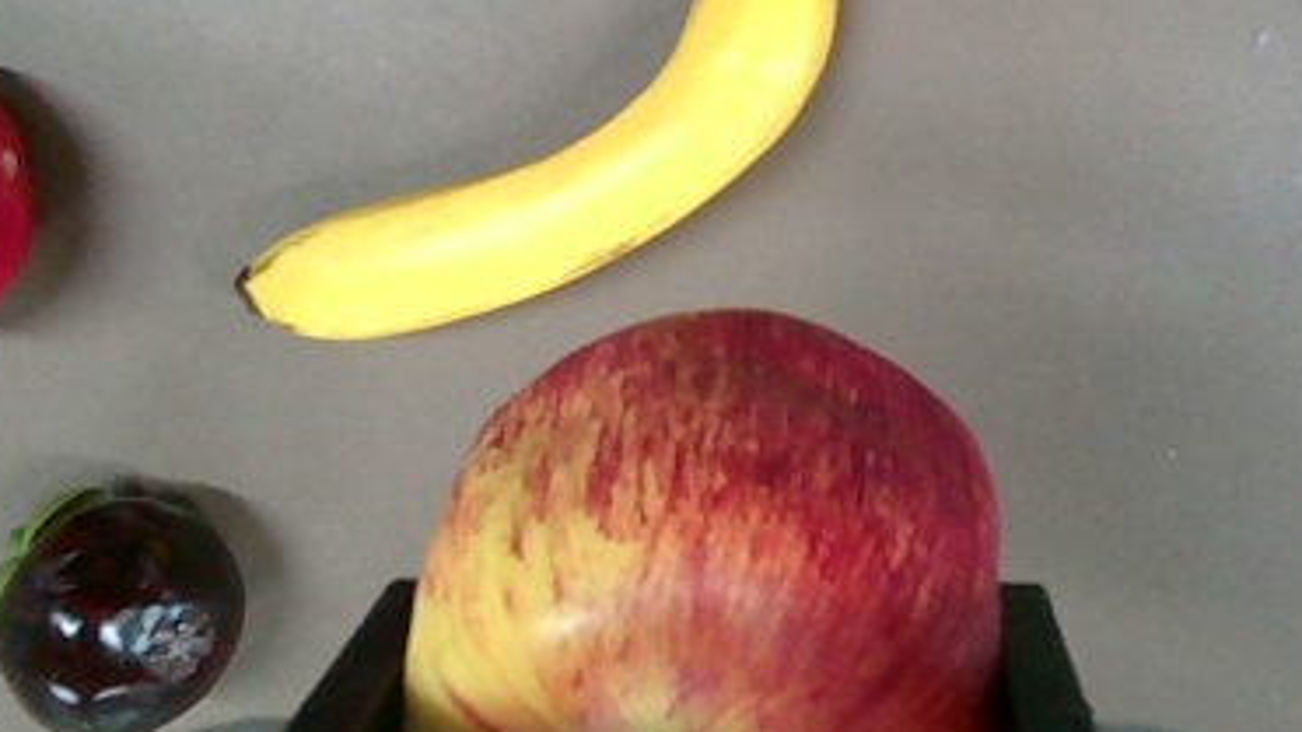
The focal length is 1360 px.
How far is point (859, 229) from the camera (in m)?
0.39
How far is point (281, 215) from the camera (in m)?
0.38
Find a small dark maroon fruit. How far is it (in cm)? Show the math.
Location: (113, 586)
Edges: (47, 508), (183, 712)
Span in the image = √((183 − 47)² + (712 − 508)²) = 245 px
Physical span ≈ 6.4 cm
Distance = focal length × physical span ÷ span in the image = 1360 × 6.4 ÷ 245 = 35.5 cm
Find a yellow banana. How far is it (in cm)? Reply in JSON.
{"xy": [418, 260], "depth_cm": 34.7}
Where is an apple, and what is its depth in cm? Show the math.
Location: (705, 635)
Edges: (407, 656), (999, 656)
Span in the image = 999 − 407 = 592 px
Physical span ≈ 5.9 cm
Distance = focal length × physical span ÷ span in the image = 1360 × 5.9 ÷ 592 = 13.6 cm
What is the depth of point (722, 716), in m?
0.13
